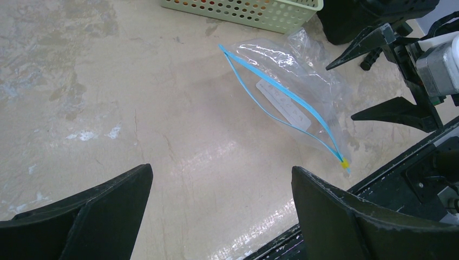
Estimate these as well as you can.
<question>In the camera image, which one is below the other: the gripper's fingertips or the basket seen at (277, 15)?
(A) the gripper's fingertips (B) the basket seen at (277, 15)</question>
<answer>A</answer>
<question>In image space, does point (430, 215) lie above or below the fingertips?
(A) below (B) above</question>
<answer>A</answer>
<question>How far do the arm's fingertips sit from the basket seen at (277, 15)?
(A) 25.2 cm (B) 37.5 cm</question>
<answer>B</answer>
